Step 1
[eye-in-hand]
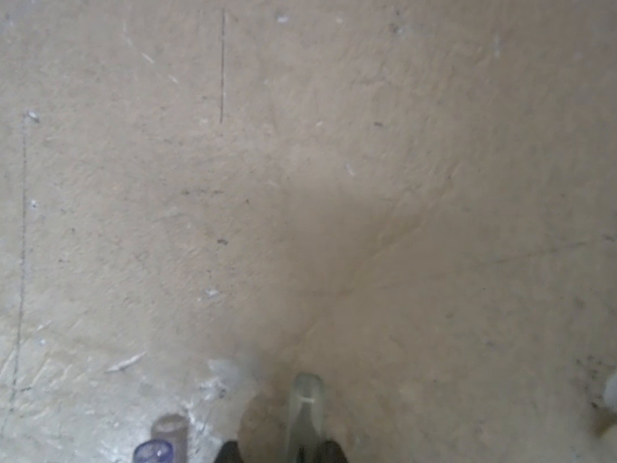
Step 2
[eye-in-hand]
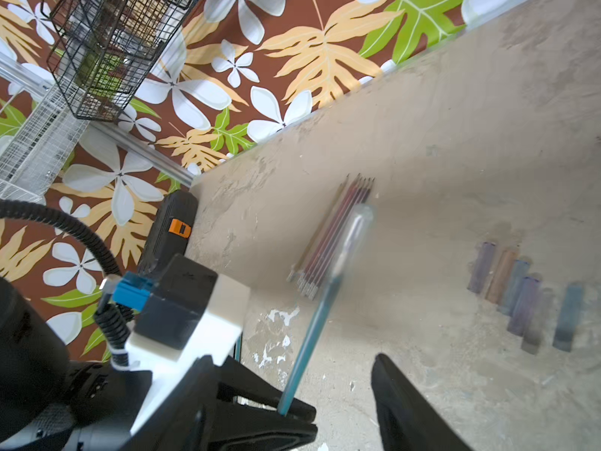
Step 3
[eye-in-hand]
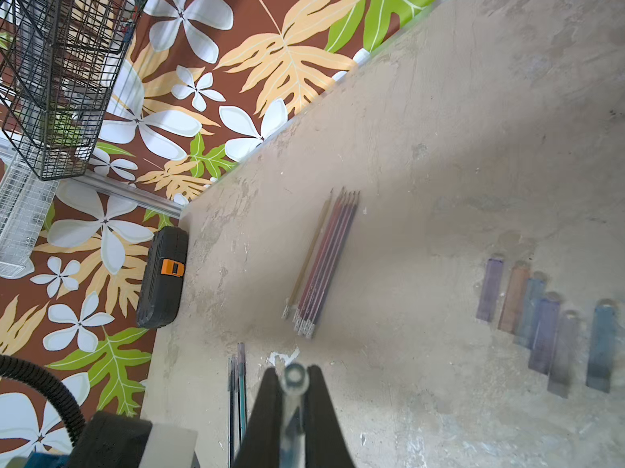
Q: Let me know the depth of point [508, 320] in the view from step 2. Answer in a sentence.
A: The distance from the camera to point [508, 320] in the view from step 2 is 0.225 m.
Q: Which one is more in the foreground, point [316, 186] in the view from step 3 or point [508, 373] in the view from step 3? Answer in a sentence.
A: Between point [508, 373] in the view from step 3 and point [316, 186] in the view from step 3, the nearer to the camera turns out to be point [508, 373] in the view from step 3.
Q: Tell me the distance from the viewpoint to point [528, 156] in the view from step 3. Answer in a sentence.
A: The picture puts point [528, 156] in the view from step 3 at a depth of 0.244 m.
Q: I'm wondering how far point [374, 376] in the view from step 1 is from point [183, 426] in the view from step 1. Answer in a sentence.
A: The actual distance between point [183, 426] in the view from step 1 and point [374, 376] in the view from step 1 is close to 0.051 m.
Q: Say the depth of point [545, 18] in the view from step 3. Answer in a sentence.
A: Along the camera's viewing axis, point [545, 18] in the view from step 3 is 0.263 m out.
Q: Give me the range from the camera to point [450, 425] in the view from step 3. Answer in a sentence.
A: The picture puts point [450, 425] in the view from step 3 at a depth of 0.231 m.
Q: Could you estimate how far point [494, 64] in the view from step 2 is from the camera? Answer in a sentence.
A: Point [494, 64] in the view from step 2 is at a depth of 0.327 m.
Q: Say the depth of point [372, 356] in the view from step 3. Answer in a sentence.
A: The range from the camera to point [372, 356] in the view from step 3 is 0.288 m.
